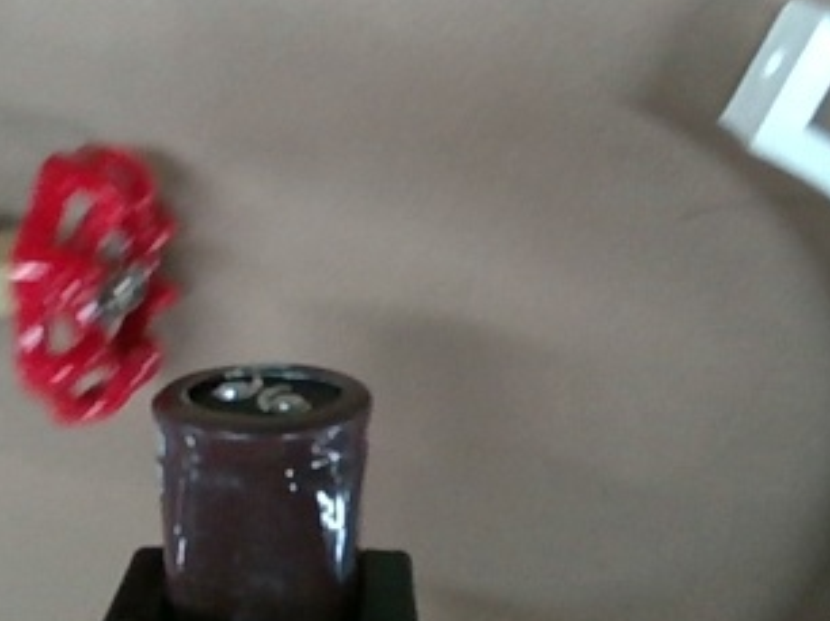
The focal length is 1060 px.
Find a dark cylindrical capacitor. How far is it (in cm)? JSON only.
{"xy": [261, 595], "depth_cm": 13.6}
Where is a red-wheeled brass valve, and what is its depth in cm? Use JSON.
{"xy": [93, 280], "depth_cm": 18.3}
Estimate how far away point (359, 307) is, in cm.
22.1
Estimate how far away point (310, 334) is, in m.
0.22
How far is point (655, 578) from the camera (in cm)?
23.0
